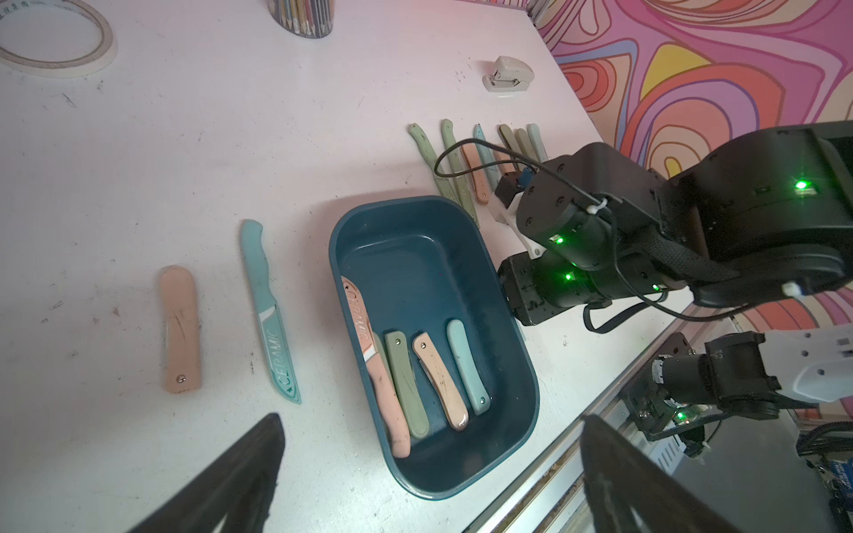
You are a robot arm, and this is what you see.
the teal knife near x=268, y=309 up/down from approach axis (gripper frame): down by 0.07 metres
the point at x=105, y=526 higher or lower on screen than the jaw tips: lower
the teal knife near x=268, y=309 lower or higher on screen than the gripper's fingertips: higher
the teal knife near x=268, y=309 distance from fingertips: 0.23 metres
